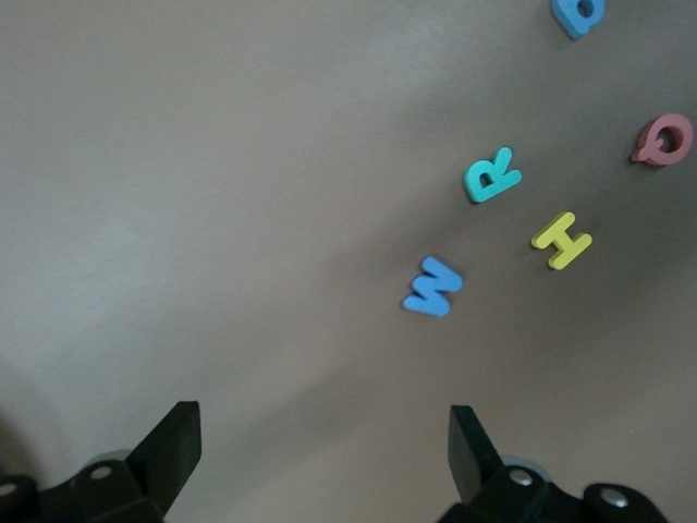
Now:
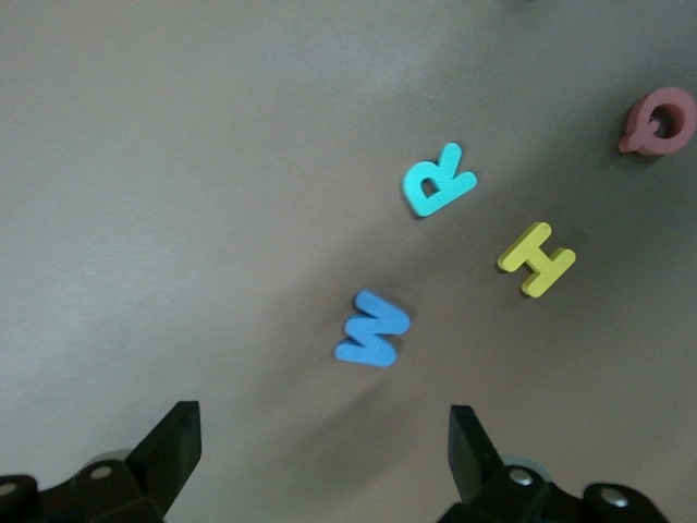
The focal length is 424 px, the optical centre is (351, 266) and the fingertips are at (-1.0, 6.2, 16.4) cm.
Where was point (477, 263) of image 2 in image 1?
[516, 240]
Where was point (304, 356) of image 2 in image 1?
[378, 305]
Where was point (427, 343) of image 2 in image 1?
[474, 300]
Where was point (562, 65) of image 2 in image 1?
[592, 91]
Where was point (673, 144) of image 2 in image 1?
[673, 157]
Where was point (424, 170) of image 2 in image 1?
[482, 167]
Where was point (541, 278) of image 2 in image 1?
[564, 255]
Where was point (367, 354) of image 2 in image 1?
[428, 305]
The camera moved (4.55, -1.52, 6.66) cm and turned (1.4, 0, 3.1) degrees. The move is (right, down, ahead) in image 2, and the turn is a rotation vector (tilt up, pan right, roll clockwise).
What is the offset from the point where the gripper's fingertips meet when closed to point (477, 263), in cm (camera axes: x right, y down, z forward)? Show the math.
In image 1: (516, 240)
Lens distortion: small
Corrected for the turn = (516, 240) rotated by (-1.4, 0, -3.1) degrees = (514, 242)
Parallax in x = 514 - 477 = 37 px
Pixels from centre = 514 - 351 = 163 px
Depth = (focal length × move right - pixels from centre × move ahead) / parallax = (424 × 4.55 - 163 × 6.66) / 37 = (1929.2 - 1085.58) / 37 = 843.62 / 37 = 22.8 cm
Right of the camera = (x - centre x) × depth / focal length = (477 - 351) × 22.8 / 424 = 6.8 cm
Down from the camera = (y - centre y) × depth / focal length = (263 - 266) × 22.8 / 424 = -0.2 cm
Offset = (right, down, depth) - fingertips = (6.8, -0.2, 22.8) - (-1.0, 6.2, 16.4) = (7.8, -6.4, 6.4) cm
Between the fingers? no
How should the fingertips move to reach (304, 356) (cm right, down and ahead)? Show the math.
In image 1: (378, 305)
Lens distortion: small
Corrected for the turn = (378, 305) rotated by (-1.4, 0, -3.1) degrees = (380, 314)
Parallax in x = 380 - 304 = 76 px
Pixels from centre = 380 - 351 = 29 px
Depth = (focal length × move right - pixels from centre × move ahead) / parallax = (424 × 4.55 - 29 × 6.66) / 76 = (1929.2 - 193.14) / 76 = 1736.06 / 76 = 22.8 cm
Right of the camera = (x - centre x) × depth / focal length = (304 - 351) × 22.8 / 424 = -2.5 cm
Down from the camera = (y - centre y) × depth / focal length = (356 - 266) × 22.8 / 424 = 4.8 cm
Offset = (right, down, depth) - fingertips = (-2.5, 4.8, 22.8) - (-1.0, 6.2, 16.4) = (-1.5, -1.4, 6.4) cm
Between the fingers? no
